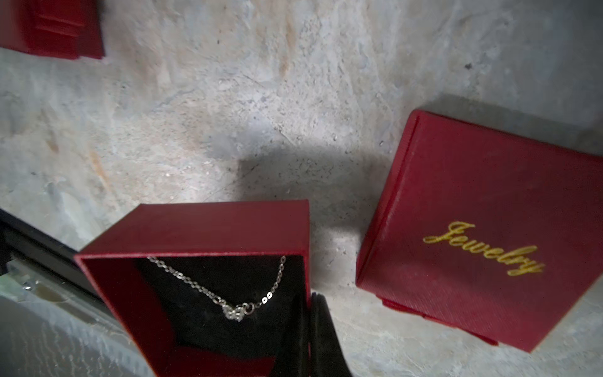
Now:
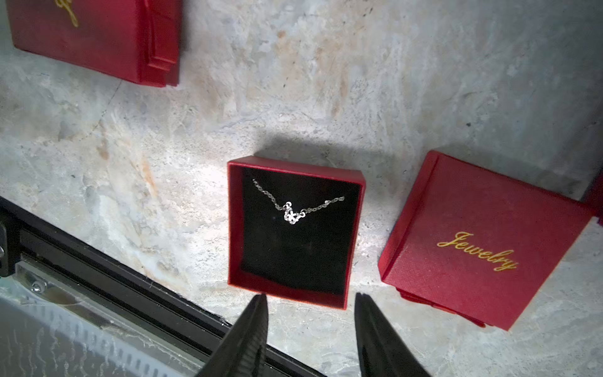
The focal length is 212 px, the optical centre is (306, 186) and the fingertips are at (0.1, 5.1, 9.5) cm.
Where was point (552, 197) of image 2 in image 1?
[598, 165]
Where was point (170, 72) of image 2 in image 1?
[82, 40]
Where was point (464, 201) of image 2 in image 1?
[459, 179]
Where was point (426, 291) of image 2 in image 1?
[413, 301]
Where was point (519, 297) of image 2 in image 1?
[548, 309]
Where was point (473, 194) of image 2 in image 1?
[476, 168]
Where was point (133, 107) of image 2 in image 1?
[69, 90]
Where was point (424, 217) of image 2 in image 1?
[402, 206]
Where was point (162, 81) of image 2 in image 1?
[72, 51]
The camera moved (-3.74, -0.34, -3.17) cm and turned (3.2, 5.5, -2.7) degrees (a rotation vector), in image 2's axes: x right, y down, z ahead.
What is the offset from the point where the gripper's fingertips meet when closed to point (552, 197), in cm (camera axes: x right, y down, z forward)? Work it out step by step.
Match in image 1: (598, 165)
Lens distortion: small
Without the rotation = (598, 165) rotated by (-3.2, -5.5, 2.7) degrees = (546, 190)
Parallax in y = 190 − 197 = -7 px, too small to triangulate
Estimated depth ≈ 11.2 cm
Right of the camera = (x − centre x) × depth ÷ focal length = (552 − 306) × 11.2 ÷ 212 = 13.0 cm
Down from the camera = (y − centre y) × depth ÷ focal length = (197 − 186) × 11.2 ÷ 212 = 0.6 cm
From the fingertips = (right, down, depth) − fingertips = (13.0, 0.6, 11.2) − (0.1, 5.1, 9.5) = (12.9, -4.5, 1.7) cm
Between the fingers? no
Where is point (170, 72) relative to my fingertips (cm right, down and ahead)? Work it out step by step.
Match in image 1: (82, 40)
Lens distortion: small
Without the rotation = (82, 40) rotated by (-3.2, -5.5, 2.7) degrees = (52, 30)
Parallax in x = 52 − 170 = -118 px
Pixels from centre = 52 − 306 = -254 px
Depth = (focal length × move right − pixels from centre × move ahead) ÷ parallax = (212 × (-3.74) − (-254) × (-3.17)) ÷ (-118) = (-792.88 − 805.18) ÷ (-118) = -1598.06 ÷ (-118) = 13.5 cm
Right of the camera ≈ -8.7 cm
Down from the camera ≈ -6.8 cm
From the fingertips = (right, down, depth) − fingertips = (-8.7, -6.8, 13.5) − (0.1, 5.1, 9.5) = (-8.8, -11.9, 4.0) cm
Between the fingers? no
